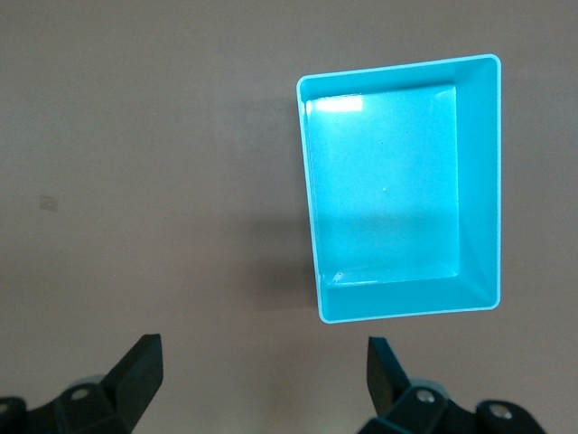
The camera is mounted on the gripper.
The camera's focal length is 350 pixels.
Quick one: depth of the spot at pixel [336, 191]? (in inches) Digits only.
21.1
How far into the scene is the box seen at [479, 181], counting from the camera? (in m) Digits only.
0.471
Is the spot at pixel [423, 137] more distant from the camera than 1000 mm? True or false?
false
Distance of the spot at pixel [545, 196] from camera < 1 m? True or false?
true
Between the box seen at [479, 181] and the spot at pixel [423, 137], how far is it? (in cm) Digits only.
10.3
